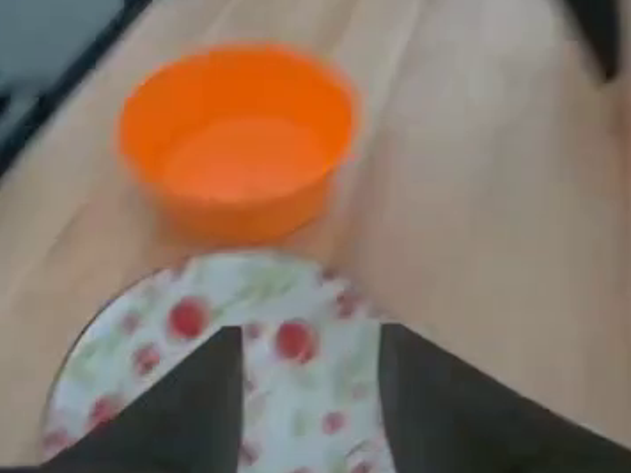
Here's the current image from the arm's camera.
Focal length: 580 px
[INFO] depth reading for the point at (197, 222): 273 mm
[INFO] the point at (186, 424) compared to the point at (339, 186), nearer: the point at (186, 424)
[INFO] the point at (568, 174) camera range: 320 mm
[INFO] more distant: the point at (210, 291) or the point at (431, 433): the point at (210, 291)
